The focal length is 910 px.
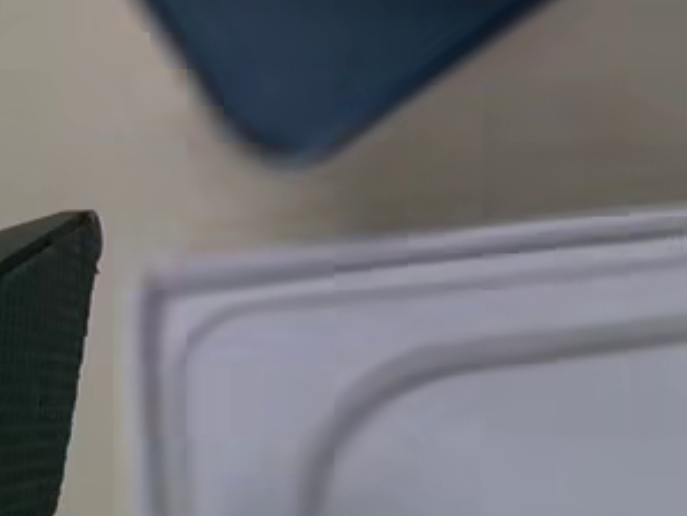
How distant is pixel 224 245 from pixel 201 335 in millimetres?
18

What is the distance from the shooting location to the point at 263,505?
0.14 meters

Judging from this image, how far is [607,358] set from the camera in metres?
0.15

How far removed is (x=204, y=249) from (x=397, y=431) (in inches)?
1.87

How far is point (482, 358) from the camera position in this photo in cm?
15.6

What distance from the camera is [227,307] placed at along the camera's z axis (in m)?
0.16

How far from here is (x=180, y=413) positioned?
152 millimetres

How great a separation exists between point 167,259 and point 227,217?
0.01 meters

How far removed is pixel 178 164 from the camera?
0.17 meters

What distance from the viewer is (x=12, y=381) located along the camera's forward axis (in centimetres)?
7.6

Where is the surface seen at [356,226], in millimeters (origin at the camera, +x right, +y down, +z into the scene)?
(2, -6, 168)

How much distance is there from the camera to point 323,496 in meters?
0.15

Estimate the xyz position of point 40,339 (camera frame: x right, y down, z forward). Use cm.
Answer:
(-2.7, 0.7, 8.2)

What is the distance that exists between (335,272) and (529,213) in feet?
0.12

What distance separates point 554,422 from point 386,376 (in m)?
0.03

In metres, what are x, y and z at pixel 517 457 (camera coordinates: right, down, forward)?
(0.028, 0.032, 0.149)

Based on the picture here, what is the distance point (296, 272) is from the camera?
0.16 m
